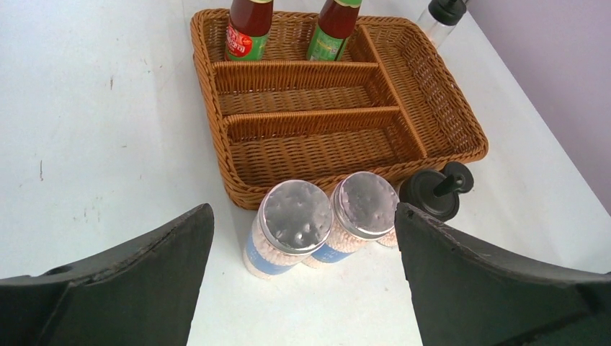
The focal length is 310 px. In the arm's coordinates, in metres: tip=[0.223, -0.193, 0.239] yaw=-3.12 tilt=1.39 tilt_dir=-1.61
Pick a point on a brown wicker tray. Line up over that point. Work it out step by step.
Brown wicker tray: pixel (317, 120)
Spot straight below the gripper: (245, 286)
Offset right in the picture ≈ 0.070 m
Offset up in the picture ≈ 0.205 m
Picture right, in the arm's axes = (cos(yaw), sin(yaw)) = (cos(-3.12), sin(-3.12)) = (-1.000, -0.022)
Picture up, in the arm's axes = (-sin(yaw), cos(yaw)) = (0.022, -1.000)
Move = offset right × picture right + offset up × picture up = 0.070 × (-1.000, -0.022) + 0.205 × (0.022, -1.000) = (-0.065, -0.207) m
Goal = tip + move = (0.223, -0.193) + (-0.065, -0.207) = (0.158, -0.400) m
Distance to move = √((-0.065)² + (-0.207)²) = 0.217 m
Lined up to begin with (within 0.02 m)? 0.217 ≥ 0.02, so no
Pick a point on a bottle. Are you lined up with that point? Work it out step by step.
Bottle: pixel (338, 16)
Spot straight below the gripper: (245, 286)
Offset right in the picture ≈ 0.077 m
Offset up in the picture ≈ 0.322 m
Picture right, in the arm's axes = (cos(yaw), sin(yaw)) = (cos(-3.12), sin(-3.12)) = (-1.000, -0.022)
Picture up, in the arm's axes = (-sin(yaw), cos(yaw)) = (0.022, -1.000)
Move = offset right × picture right + offset up × picture up = 0.077 × (-1.000, -0.022) + 0.322 × (0.022, -1.000) = (-0.070, -0.324) m
Goal = tip + move = (0.223, -0.193) + (-0.070, -0.324) = (0.153, -0.517) m
Distance to move = √((-0.070)² + (-0.324)²) = 0.331 m
Lined up (within 0.02 m)? 0.331 ≥ 0.02, so no
